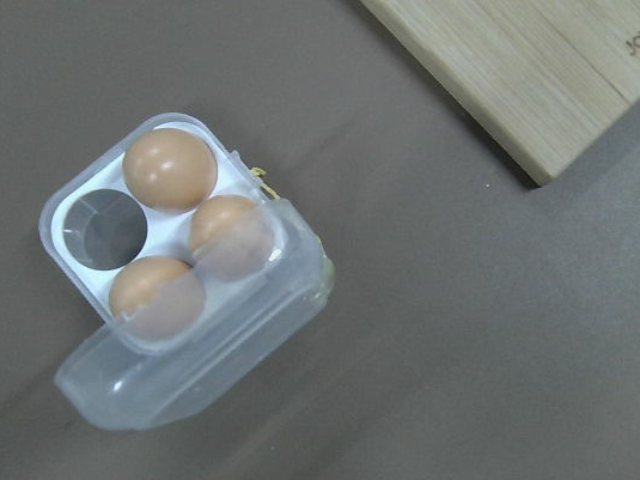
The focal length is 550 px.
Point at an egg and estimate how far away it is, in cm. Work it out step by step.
Pixel: (169, 164)
Edges: (139, 200), (200, 139)
Size in pixels = √((200 - 139)² + (200 - 139)²) = 86 px
True size ≈ 4.3 cm
Depth = focal length × true size / size in pixels = 550 × 4.3 / 86 = 27.5 cm
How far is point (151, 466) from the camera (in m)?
0.31
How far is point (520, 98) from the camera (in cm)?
31.1
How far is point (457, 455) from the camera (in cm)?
31.1
